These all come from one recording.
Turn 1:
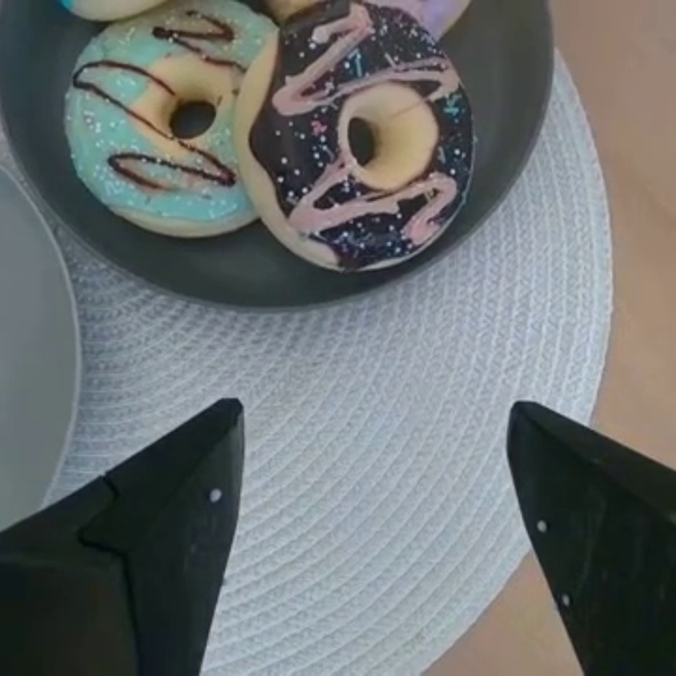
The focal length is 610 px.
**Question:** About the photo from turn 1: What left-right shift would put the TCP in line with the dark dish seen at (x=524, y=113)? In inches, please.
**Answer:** Right: 2.3 inches.

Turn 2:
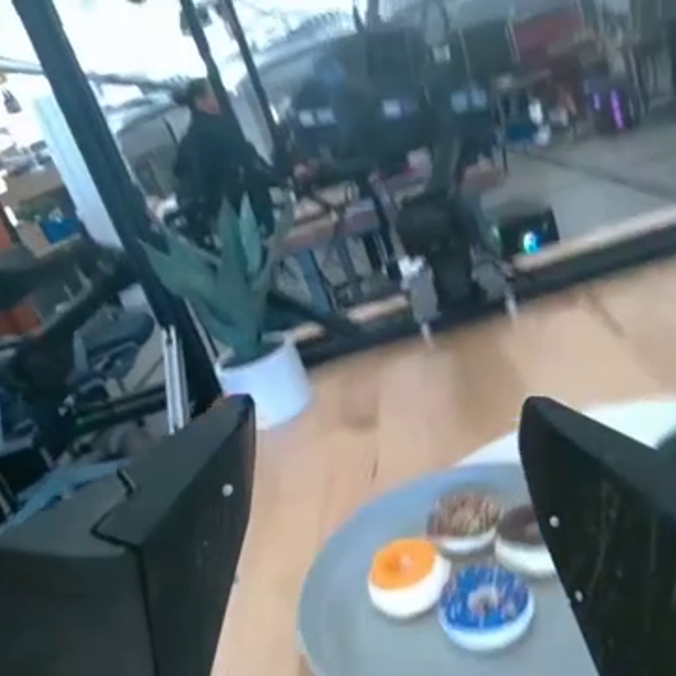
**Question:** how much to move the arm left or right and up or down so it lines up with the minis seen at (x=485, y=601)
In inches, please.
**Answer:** Right: 2.8 inches / down: 7.2 inches.

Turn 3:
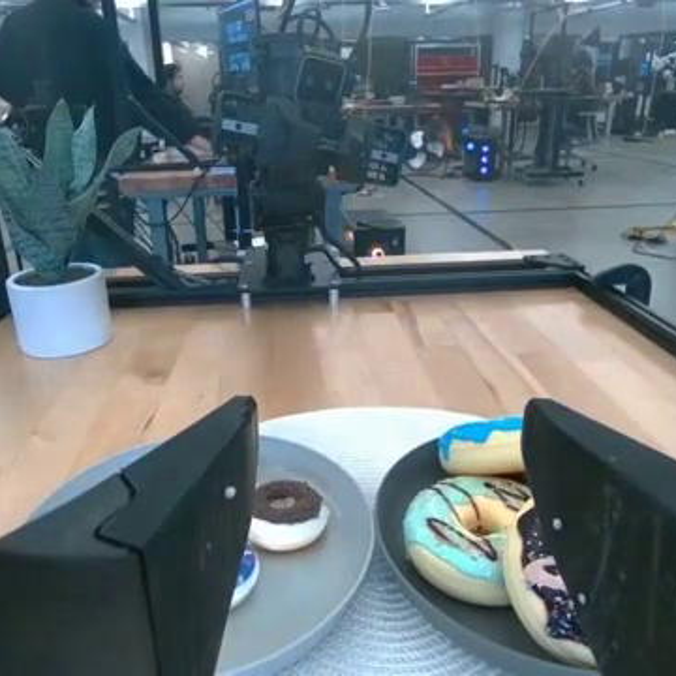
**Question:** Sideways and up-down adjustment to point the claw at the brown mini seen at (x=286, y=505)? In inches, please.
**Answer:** Left: 1.4 inches / down: 6.1 inches.

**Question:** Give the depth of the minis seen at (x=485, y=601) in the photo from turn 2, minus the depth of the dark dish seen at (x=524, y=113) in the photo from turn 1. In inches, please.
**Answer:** 3.9 inches.

